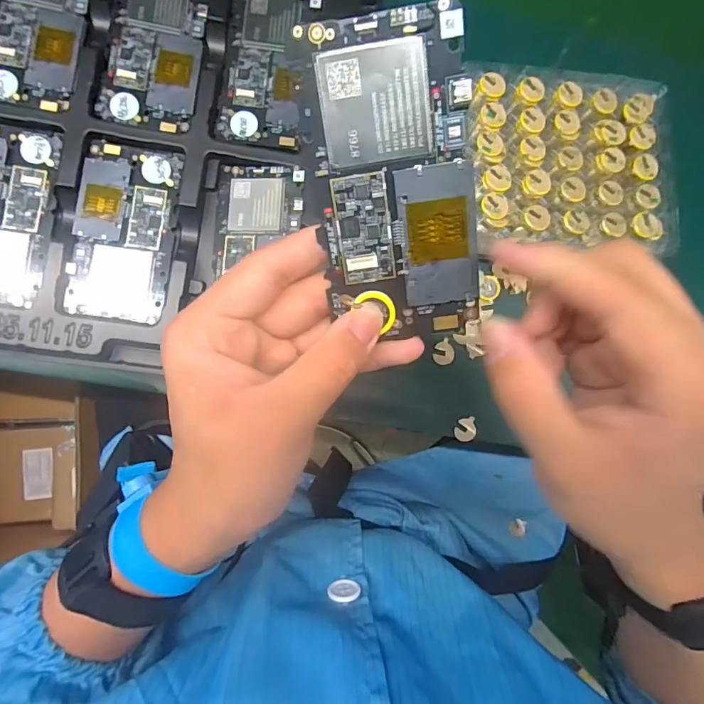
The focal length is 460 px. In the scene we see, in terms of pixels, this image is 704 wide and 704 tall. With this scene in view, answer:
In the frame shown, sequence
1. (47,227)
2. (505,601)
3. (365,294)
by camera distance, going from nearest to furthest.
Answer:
(365,294) → (47,227) → (505,601)

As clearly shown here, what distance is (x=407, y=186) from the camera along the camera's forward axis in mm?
186

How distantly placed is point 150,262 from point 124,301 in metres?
0.034

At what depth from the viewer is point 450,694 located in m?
0.231

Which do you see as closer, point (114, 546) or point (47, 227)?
point (114, 546)

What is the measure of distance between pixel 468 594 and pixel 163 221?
1.102 feet

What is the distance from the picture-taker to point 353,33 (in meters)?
0.171

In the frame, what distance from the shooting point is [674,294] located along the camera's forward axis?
0.169 m

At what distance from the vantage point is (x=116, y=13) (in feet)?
1.113

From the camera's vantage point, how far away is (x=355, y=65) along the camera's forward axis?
0.565 feet

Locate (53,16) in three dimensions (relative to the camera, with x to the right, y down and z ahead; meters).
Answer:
(-0.218, -0.245, 0.334)

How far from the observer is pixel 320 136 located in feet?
0.606

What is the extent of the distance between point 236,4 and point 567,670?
0.504 metres

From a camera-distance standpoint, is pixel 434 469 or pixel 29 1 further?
pixel 434 469

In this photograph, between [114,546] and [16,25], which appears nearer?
[114,546]

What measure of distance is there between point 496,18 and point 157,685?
0.545 metres

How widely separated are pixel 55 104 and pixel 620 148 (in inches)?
16.83

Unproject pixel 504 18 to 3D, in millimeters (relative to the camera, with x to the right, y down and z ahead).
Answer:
(135, -294, 403)

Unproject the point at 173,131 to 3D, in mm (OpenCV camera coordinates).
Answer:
(-133, -165, 341)

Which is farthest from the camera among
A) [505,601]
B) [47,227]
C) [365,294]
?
[505,601]

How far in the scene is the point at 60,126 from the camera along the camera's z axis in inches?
12.94

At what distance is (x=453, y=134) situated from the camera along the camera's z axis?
0.600ft

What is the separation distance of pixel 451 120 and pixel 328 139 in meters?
0.049
